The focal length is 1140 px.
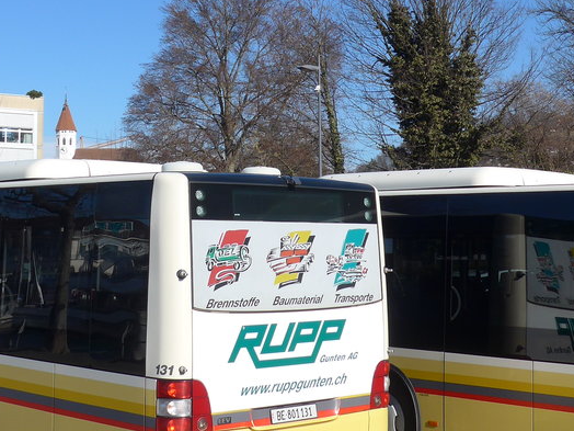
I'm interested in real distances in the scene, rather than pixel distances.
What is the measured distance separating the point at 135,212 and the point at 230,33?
1656 inches

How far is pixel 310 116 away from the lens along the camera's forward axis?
154 feet

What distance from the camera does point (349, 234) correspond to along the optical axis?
30.3 ft

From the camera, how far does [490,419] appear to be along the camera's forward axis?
9.73 m

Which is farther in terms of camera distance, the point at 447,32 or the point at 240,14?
the point at 240,14

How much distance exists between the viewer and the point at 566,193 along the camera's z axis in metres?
9.37

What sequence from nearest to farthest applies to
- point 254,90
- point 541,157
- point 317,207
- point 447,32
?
point 317,207 → point 447,32 → point 541,157 → point 254,90

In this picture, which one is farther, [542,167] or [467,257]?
[542,167]

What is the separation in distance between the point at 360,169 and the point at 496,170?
29180 millimetres

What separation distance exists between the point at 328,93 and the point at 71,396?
37670 mm

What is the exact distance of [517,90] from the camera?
33.6 meters

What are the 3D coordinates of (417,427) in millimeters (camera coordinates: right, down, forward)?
(1164, 1878, 10341)

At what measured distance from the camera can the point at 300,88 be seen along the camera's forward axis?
157ft

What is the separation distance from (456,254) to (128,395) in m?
3.46

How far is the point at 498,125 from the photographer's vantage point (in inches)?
1316

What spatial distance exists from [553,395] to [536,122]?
3915cm

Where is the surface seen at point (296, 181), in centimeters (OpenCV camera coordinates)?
(7, -27, 886)

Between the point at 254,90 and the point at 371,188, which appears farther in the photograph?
the point at 254,90

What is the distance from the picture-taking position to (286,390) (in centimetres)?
859

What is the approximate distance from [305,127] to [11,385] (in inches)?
1504

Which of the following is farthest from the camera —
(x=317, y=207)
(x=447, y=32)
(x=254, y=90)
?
(x=254, y=90)

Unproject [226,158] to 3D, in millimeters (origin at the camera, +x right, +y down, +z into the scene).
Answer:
(-2586, -2429, 48389)

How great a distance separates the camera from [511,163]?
34271 mm
